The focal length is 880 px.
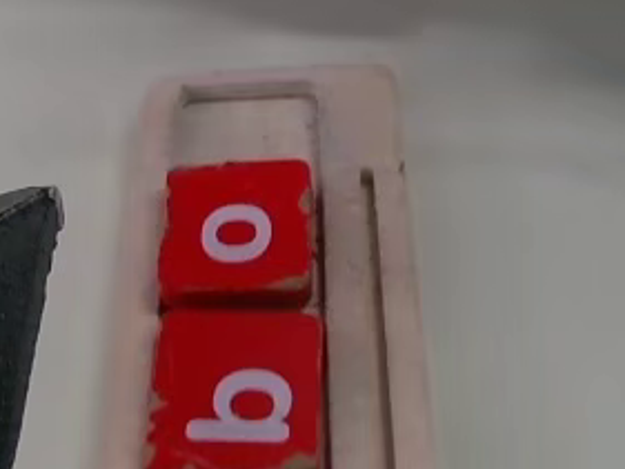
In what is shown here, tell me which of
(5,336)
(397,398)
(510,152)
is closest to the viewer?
(5,336)

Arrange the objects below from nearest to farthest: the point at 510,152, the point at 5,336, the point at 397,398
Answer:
the point at 5,336 → the point at 397,398 → the point at 510,152

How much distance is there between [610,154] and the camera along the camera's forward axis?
0.646 ft

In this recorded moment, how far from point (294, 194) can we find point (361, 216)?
0.016 metres

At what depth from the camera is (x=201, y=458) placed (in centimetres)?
15.4

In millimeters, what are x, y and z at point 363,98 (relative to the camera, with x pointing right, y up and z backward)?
(12, 32, -205)

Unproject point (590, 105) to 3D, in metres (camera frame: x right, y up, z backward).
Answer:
(0.064, 0.030, -0.204)

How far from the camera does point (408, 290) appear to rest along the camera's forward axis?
0.179 meters

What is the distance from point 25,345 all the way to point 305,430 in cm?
7.5

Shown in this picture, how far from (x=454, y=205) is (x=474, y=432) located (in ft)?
0.164

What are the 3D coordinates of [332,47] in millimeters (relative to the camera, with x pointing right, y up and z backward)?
(5, 47, -217)

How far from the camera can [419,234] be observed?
188mm

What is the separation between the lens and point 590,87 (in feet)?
0.680

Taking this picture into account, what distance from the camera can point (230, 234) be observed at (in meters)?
0.176

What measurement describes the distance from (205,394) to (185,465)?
0.043ft

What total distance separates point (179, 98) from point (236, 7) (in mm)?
35

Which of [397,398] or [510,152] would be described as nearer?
[397,398]

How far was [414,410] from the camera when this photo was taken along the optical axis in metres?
0.165

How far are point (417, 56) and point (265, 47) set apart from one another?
0.123 ft

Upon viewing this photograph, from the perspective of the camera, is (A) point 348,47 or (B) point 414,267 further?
(A) point 348,47

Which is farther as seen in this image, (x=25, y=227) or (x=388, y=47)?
(x=388, y=47)

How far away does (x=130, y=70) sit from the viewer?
0.706 feet

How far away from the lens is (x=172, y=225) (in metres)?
0.179
